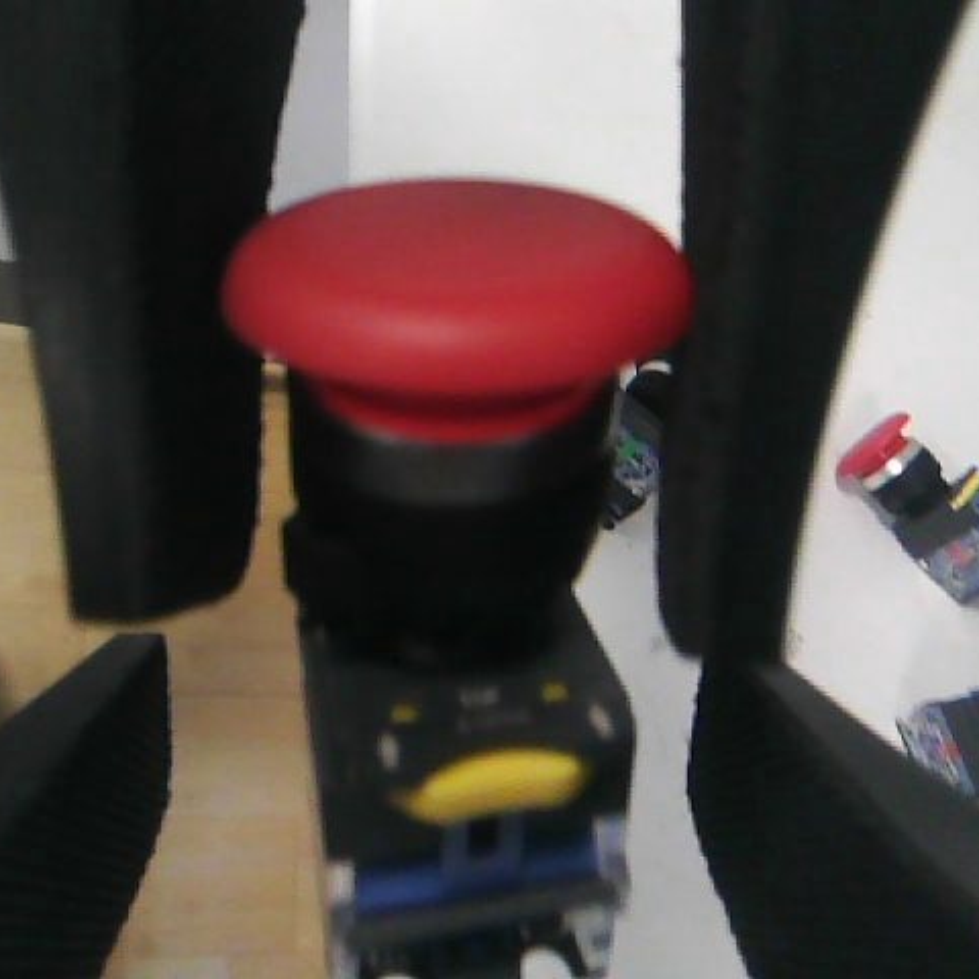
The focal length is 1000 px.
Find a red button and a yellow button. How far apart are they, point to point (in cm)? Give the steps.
Red button: at (445, 306), depth ≈ 6.9 cm
Yellow button: at (512, 780), depth ≈ 8.7 cm
Offset in the image plane ≈ 3.8 cm
Depth offset = 8.7 − 6.9 = 1.8 cm
Distance = √(offset in the image plane² + depth offset²) = √(3.8² + 1.8²) = 4.2 cm
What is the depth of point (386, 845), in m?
0.089
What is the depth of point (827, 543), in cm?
42.8
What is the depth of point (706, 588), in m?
0.080
